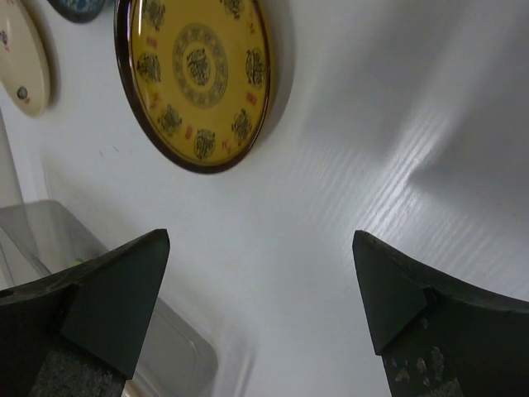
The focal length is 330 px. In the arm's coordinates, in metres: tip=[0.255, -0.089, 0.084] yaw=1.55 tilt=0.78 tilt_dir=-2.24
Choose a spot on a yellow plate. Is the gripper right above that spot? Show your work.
Yellow plate: pixel (193, 58)
Spot straight below the gripper: (334, 190)
Error right in the image: about -0.111 m
Error up in the image: about 0.073 m
Image right, in the arm's axes = (cos(yaw), sin(yaw)) = (cos(1.55), sin(1.55)) = (0.021, 1.000)
Image up, in the arm's axes = (-sin(yaw), cos(yaw)) = (-1.000, 0.021)
Move = error right * image right + error up * image up = -0.111 * (0.021, 1.000) + 0.073 * (-1.000, 0.021) = (-0.075, -0.109) m
New position = tip + move = (0.255, -0.089) + (-0.075, -0.109) = (0.180, -0.198) m
Distance to move = sqrt((-0.075)^2 + (-0.109)^2) = 0.132 m
Lined up (within 0.02 m)? 0.132 >= 0.02, so no
